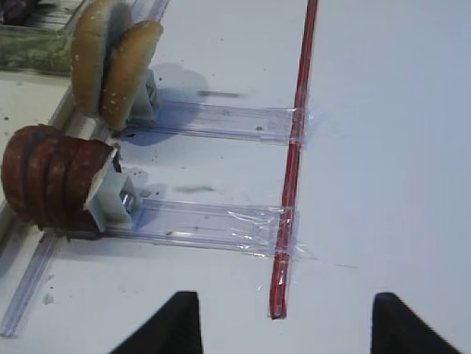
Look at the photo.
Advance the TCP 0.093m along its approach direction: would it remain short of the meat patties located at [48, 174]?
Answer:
Yes.
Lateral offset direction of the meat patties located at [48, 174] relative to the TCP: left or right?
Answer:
Left.
